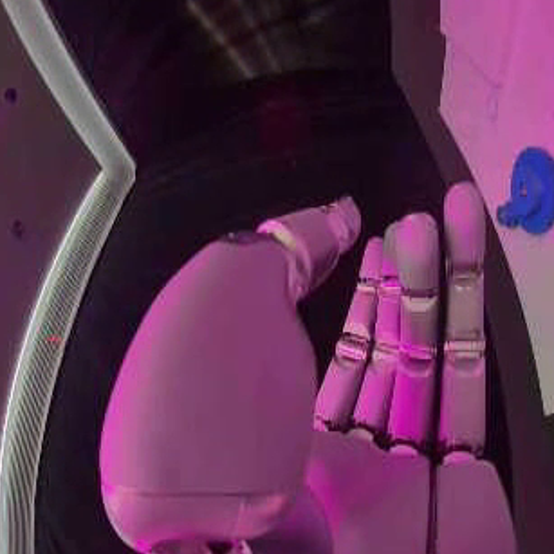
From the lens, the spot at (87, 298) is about 112.4 centimeters away.
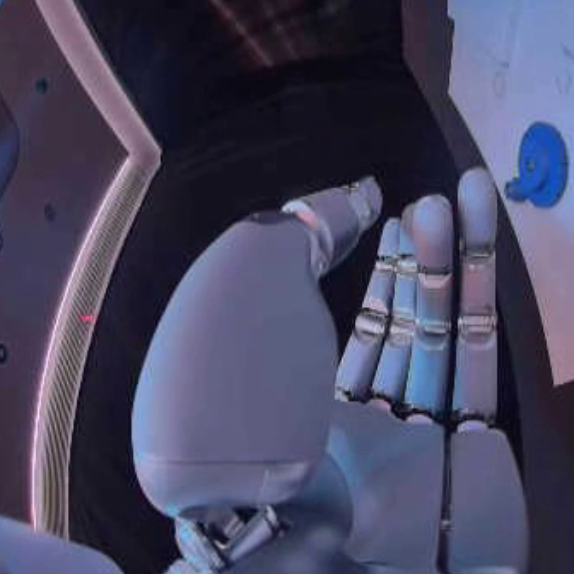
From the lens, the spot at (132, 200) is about 132.9 centimeters away.
